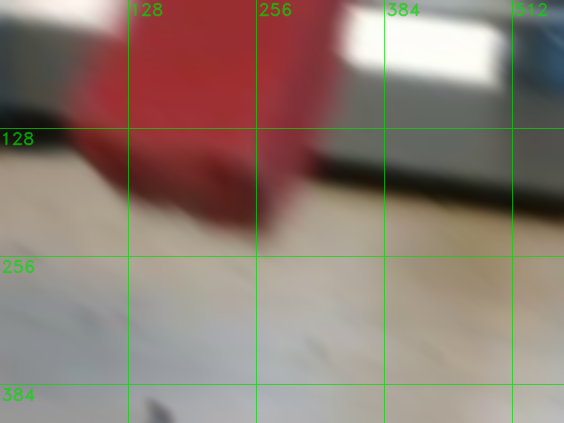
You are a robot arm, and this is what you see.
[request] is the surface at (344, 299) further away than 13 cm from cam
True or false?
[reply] true
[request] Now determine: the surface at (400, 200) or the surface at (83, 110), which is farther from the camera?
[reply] the surface at (400, 200)
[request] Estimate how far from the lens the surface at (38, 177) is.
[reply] 32.9 cm
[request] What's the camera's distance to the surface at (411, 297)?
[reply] 28.9 cm
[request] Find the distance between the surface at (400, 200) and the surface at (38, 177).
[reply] 9.3 cm
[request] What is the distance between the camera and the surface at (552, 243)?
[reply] 28.9 cm
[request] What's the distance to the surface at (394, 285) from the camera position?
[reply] 29.2 cm
